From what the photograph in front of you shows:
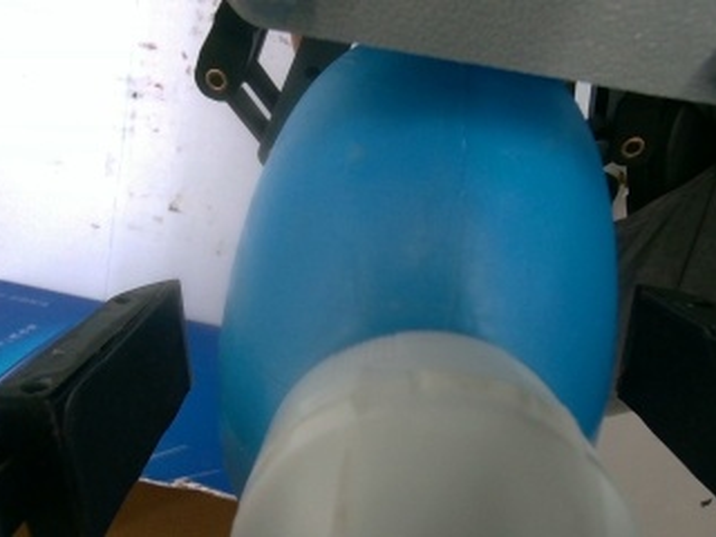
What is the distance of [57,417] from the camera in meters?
0.060

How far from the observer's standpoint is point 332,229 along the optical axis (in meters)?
0.074

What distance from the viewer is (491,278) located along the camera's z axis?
0.071 m

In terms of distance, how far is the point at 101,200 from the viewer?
1.095 ft

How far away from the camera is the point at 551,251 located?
7.5 centimetres

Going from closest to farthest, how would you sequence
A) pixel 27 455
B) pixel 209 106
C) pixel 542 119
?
pixel 27 455, pixel 542 119, pixel 209 106

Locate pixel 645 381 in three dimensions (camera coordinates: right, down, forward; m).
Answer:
(0.054, 0.021, 0.092)

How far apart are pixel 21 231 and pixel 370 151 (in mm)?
358

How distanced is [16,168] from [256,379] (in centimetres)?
34.3

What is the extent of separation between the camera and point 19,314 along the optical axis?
0.304m

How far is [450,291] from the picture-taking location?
0.071 meters

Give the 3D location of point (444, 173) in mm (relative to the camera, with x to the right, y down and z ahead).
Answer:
(13, -14, 74)

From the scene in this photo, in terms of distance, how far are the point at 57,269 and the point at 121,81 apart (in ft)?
0.467

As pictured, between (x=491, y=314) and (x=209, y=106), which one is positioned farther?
(x=209, y=106)

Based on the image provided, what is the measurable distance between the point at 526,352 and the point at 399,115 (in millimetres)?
42

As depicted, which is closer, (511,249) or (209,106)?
(511,249)

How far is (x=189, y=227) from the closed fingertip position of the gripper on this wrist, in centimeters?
26.0

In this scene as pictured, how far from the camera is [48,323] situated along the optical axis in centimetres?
30.0

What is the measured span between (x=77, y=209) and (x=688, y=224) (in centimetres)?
50.7

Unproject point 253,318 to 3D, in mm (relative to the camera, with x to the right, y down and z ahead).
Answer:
(-17, 8, 80)

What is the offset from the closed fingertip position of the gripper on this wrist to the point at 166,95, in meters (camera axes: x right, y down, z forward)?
(-0.134, -0.121, 0.201)

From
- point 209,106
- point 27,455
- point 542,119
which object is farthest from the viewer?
point 209,106

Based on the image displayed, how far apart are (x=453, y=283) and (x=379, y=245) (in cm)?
1.2

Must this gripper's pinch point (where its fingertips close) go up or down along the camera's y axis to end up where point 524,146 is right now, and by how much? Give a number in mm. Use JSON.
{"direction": "up", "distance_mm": 27}

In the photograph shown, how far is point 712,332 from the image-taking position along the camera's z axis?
0.257 feet

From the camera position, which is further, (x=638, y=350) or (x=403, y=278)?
(x=638, y=350)

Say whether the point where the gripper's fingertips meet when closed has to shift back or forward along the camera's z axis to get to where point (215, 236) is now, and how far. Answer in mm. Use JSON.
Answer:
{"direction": "forward", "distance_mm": 225}
